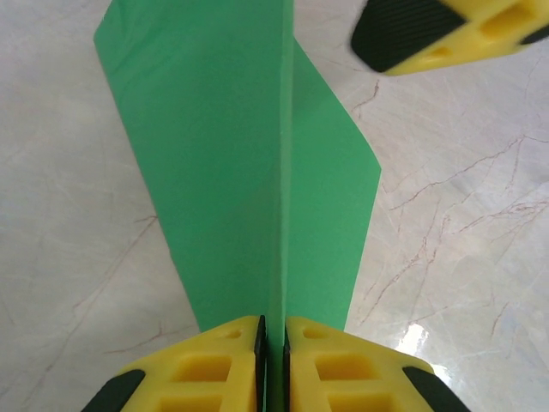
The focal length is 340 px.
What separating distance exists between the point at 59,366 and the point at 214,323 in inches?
1.79

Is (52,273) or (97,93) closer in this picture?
(52,273)

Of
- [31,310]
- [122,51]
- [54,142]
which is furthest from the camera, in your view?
[122,51]

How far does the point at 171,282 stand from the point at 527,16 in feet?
0.391

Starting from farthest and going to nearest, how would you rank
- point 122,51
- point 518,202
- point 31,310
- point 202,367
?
point 518,202 > point 122,51 > point 31,310 > point 202,367

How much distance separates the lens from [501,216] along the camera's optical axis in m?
0.158

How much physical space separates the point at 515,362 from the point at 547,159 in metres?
0.116

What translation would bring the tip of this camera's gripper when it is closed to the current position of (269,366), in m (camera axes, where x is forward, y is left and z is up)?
(-0.013, 0.001, -0.003)

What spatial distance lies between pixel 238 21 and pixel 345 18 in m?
0.068

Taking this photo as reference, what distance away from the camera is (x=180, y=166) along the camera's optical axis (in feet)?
0.421

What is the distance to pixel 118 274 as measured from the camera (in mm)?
109

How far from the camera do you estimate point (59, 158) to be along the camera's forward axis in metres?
0.120

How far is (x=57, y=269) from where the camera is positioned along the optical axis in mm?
106

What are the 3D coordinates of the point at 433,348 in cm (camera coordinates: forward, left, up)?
(12.4, -6.1, -5.2)

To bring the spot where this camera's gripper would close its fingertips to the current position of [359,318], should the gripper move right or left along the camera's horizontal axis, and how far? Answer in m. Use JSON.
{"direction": "right", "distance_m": 0.032}

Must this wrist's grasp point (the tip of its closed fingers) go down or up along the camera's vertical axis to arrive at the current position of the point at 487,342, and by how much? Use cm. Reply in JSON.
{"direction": "down", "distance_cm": 1.8}

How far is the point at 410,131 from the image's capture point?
166 mm

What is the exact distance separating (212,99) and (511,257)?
14.9 centimetres

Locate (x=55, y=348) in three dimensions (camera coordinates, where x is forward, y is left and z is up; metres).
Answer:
(0.097, 0.062, -0.041)

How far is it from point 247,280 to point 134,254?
3.9 centimetres

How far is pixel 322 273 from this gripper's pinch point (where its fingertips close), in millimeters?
39

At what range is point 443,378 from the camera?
120 millimetres

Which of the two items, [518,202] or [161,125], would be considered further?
[518,202]

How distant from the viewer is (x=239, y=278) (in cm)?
11.6

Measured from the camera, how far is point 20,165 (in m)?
0.116

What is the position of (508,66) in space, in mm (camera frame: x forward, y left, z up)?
(210, -150, 89)

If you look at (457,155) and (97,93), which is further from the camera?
(457,155)
